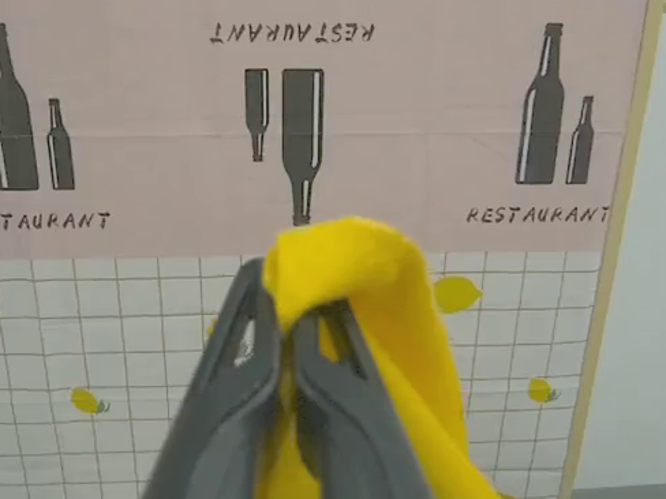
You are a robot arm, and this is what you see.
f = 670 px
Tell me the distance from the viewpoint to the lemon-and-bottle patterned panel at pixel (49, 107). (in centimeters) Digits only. 67.9
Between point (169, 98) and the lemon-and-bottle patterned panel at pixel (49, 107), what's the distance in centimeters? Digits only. 12.8
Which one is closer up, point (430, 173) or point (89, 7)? point (89, 7)
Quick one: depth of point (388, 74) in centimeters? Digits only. 72.6
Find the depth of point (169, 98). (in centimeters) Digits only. 69.7
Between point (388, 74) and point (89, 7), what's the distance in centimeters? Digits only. 32.0
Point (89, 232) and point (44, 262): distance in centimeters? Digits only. 6.6
